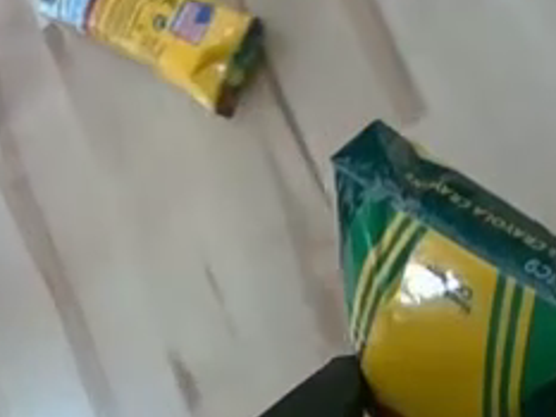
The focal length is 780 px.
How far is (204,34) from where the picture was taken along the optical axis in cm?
26.0

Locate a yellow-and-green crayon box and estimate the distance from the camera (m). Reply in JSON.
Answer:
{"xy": [466, 322], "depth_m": 0.084}

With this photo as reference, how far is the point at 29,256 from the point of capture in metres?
0.329

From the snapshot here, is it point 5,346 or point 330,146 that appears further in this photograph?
point 5,346

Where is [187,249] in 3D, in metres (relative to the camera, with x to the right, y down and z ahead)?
(-0.031, 0.015, 0.287)

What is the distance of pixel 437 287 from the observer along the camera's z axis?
85mm

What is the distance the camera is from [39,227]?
32.7 cm

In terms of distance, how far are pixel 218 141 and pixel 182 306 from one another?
61mm

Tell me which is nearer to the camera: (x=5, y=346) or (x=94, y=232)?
(x=94, y=232)

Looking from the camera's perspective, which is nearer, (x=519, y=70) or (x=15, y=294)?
(x=519, y=70)

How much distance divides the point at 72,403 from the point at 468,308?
0.261 meters

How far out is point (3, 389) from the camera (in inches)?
13.25

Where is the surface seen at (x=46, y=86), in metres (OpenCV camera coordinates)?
(-0.090, -0.048, 0.325)

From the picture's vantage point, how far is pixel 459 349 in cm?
8.5

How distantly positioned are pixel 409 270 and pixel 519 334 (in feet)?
0.047

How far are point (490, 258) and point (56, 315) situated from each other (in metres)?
0.266

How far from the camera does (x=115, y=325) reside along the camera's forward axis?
0.999 feet

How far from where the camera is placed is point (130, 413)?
0.299 metres
